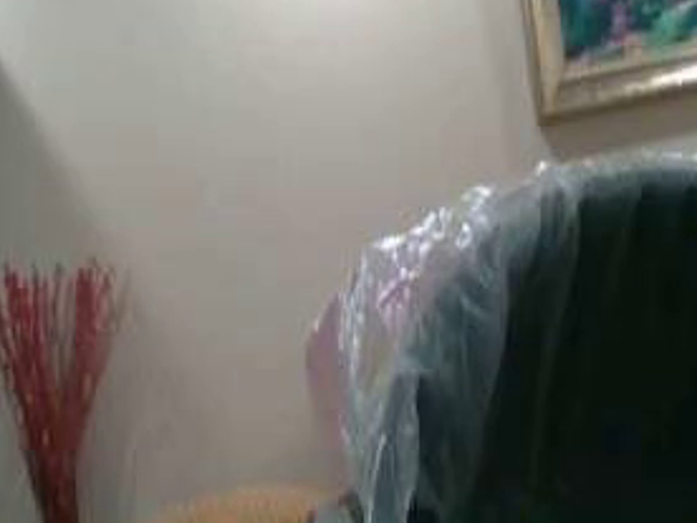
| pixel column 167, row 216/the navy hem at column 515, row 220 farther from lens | Not in frame. |
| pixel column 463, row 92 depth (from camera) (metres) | 2.35 |
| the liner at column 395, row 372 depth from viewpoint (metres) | 0.21 |
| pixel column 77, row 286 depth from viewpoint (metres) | 2.31 |
